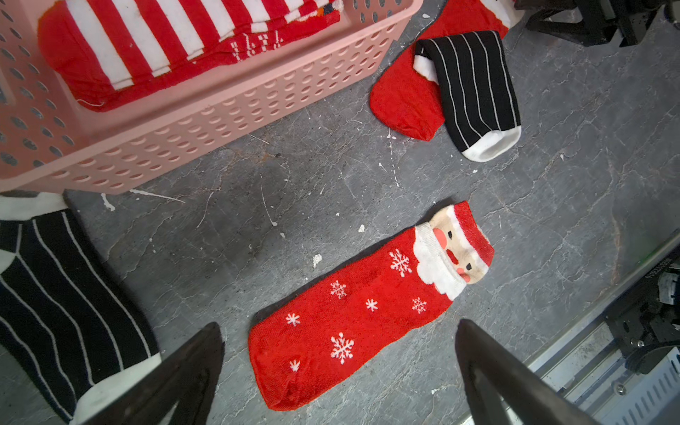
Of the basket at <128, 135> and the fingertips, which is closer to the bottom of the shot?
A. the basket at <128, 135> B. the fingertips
B. the fingertips
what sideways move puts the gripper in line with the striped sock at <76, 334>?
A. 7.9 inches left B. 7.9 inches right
A. 7.9 inches left
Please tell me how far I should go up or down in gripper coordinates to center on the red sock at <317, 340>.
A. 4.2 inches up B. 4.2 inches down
B. 4.2 inches down
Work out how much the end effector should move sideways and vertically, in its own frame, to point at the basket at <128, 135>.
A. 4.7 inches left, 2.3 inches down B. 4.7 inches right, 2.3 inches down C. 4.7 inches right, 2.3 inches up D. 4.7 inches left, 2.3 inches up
D. 4.7 inches left, 2.3 inches up
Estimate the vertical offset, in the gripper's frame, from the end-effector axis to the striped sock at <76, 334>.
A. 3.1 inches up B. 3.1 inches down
B. 3.1 inches down
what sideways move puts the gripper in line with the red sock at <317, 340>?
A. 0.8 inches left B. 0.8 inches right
A. 0.8 inches left
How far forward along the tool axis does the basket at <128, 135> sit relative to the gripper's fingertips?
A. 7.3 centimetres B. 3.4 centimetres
A. 7.3 centimetres
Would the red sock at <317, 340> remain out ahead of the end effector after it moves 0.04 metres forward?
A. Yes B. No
A. Yes
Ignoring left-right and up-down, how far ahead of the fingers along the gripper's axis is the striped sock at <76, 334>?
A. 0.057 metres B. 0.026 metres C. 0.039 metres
A. 0.057 metres
